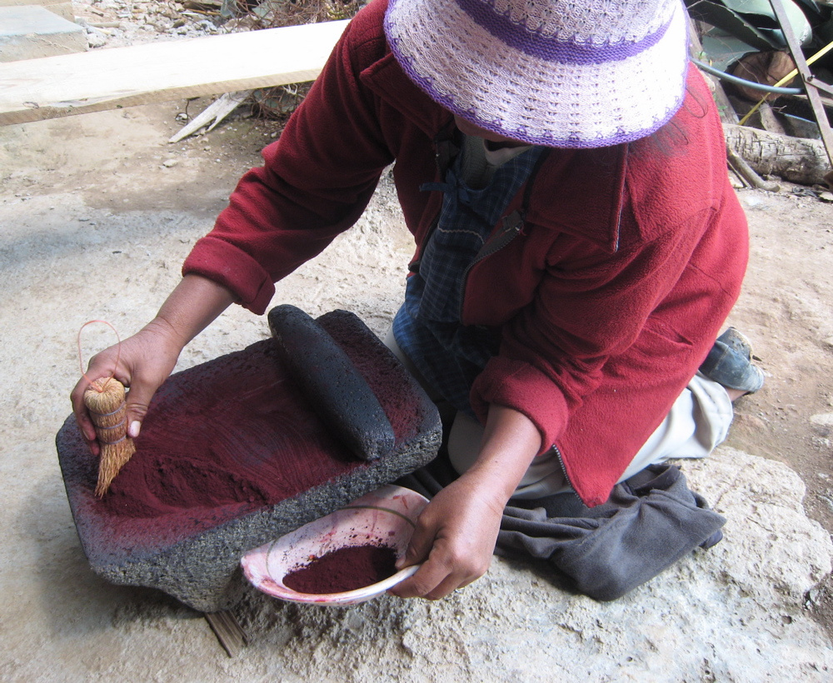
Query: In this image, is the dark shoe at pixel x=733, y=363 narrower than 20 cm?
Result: Yes
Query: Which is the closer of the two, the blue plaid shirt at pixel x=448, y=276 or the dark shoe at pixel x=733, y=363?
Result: The blue plaid shirt
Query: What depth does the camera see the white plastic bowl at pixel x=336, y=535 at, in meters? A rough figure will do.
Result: About 0.89 m
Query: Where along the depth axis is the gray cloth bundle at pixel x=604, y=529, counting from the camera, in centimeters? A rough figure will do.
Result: About 97 cm
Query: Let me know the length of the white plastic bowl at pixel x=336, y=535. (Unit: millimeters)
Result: About 188 mm
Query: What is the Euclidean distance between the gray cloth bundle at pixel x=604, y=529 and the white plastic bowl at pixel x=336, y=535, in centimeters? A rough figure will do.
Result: About 29 cm
